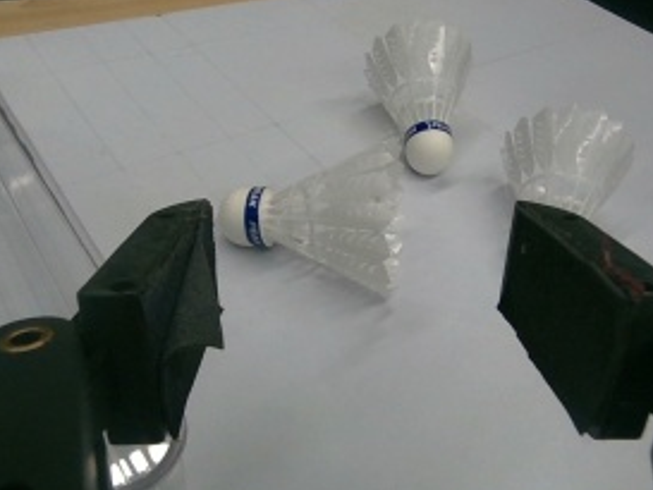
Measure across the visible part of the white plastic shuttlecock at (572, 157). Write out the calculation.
True size ≈ 5.7 cm
Endpoints: (506, 141), (624, 171)
Apparent size = √((624 − 506)² + (171 − 141)²) = 122 px
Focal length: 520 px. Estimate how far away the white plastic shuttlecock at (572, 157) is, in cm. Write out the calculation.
Distance = focal length × true size ÷ apparent size = 520 × 5.7 ÷ 122 = 24.3 cm
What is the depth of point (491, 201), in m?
0.279
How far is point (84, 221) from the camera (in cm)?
22.7
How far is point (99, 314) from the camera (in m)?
0.075
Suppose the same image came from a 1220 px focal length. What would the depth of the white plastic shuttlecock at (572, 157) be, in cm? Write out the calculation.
Distance = focal length × true size ÷ apparent size = 1220 × 5.7 ÷ 122 = 57.0 cm
